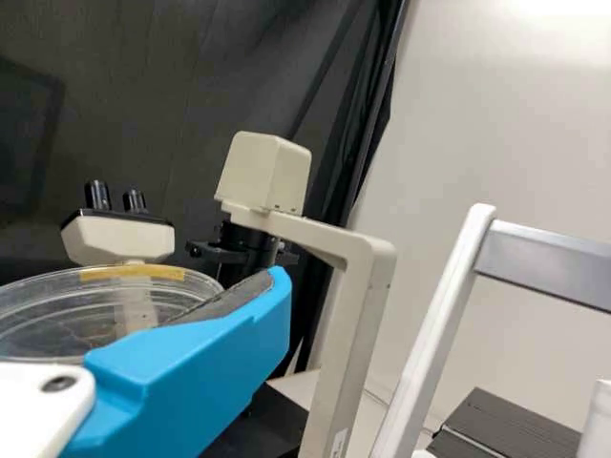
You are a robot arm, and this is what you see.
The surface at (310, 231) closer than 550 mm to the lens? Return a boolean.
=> True
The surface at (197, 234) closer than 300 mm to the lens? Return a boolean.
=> False
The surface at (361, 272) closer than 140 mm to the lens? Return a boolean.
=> False
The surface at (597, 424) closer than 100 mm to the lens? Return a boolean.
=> False
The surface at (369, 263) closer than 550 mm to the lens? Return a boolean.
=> True
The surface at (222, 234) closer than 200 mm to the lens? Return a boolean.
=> False
